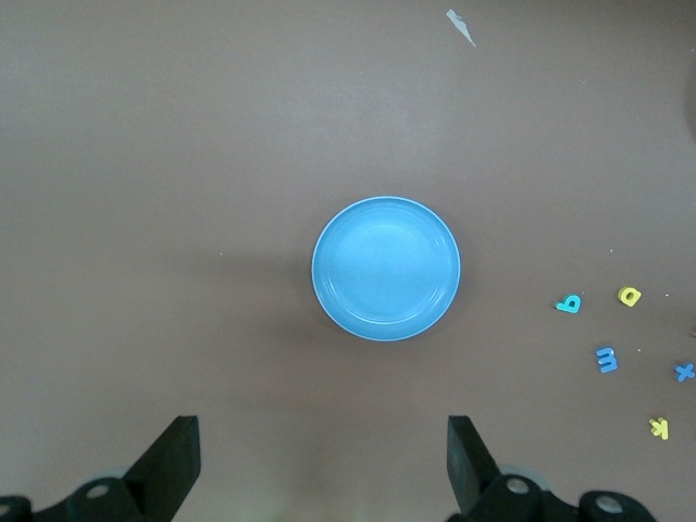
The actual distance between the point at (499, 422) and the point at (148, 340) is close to fifty-three centimetres.
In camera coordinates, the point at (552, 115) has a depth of fifty-four centimetres.
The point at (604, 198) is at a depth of fifty-six centimetres.
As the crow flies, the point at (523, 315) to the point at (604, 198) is nineteen centimetres.
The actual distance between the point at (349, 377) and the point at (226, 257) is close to twenty-five centimetres.
